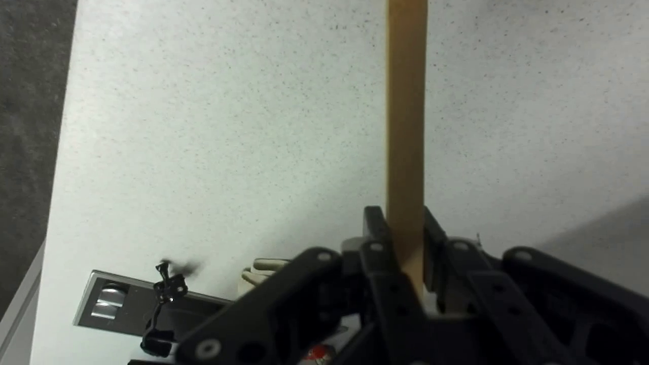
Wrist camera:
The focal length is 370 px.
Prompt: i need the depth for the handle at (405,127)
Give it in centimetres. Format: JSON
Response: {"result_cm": 13.1}

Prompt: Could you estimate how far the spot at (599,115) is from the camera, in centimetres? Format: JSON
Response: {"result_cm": 34.4}

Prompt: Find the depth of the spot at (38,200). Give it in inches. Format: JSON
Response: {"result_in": 79.2}

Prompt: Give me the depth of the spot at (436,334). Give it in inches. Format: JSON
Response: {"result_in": 3.4}

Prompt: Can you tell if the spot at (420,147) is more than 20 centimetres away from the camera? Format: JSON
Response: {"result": false}

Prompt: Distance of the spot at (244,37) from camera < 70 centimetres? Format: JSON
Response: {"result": true}

